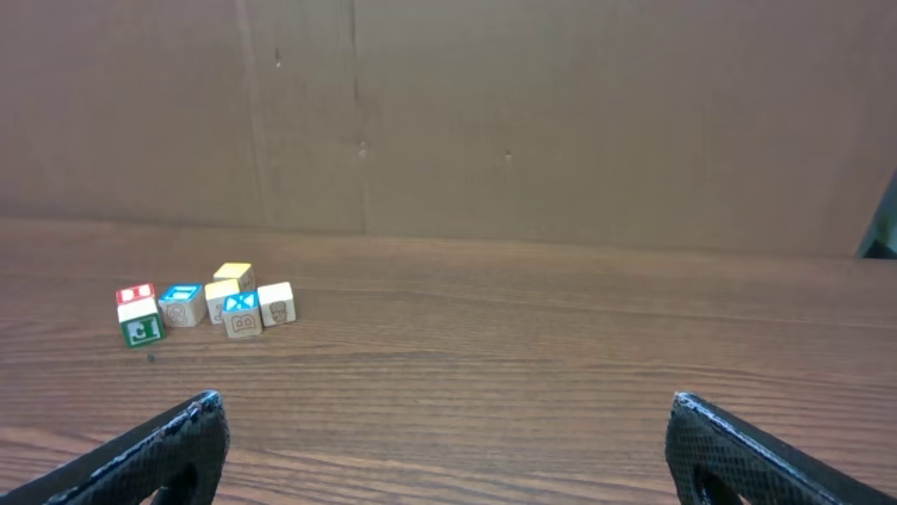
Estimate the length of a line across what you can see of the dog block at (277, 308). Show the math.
Real size ≈ 3.7 cm
Opposite edges: (273, 285), (280, 322)
Size in the image = √((280 − 273)² + (322 − 285)²) = 38 px
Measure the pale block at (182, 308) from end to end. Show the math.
Real size ≈ 4.1 cm
Opposite edges: (182, 284), (182, 326)
Size in the image = 326 − 284 = 42 px
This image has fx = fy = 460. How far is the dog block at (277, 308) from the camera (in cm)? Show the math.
Depth = focal length × real size ÷ size in the image = 460 × 3.7 ÷ 38 = 44.8 cm
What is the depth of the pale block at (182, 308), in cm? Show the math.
Depth = focal length × real size ÷ size in the image = 460 × 4.1 ÷ 42 = 44.9 cm
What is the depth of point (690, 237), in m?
0.604
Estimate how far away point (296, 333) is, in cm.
43.5
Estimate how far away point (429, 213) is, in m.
0.629
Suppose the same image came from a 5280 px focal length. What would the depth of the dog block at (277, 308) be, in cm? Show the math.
Depth = focal length × real size ÷ size in the image = 5280 × 3.7 ÷ 38 = 514.1 cm
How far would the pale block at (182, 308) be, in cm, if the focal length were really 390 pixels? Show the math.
Depth = focal length × real size ÷ size in the image = 390 × 4.1 ÷ 42 = 38.1 cm
